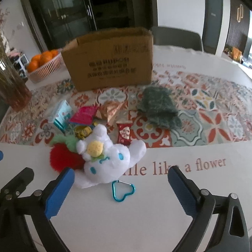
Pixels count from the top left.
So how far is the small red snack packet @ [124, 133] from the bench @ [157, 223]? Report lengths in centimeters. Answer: 18.7 cm or so.
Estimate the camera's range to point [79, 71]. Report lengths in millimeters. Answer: It's 289 mm away.
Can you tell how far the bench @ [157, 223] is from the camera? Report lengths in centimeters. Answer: The bench @ [157, 223] sits about 15.5 cm away.
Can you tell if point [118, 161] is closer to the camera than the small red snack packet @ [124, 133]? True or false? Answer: true
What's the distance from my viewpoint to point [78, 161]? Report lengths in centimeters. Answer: Somewhere near 19.4 cm.
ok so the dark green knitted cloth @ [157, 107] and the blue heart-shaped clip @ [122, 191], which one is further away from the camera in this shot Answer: The farther one is the dark green knitted cloth.
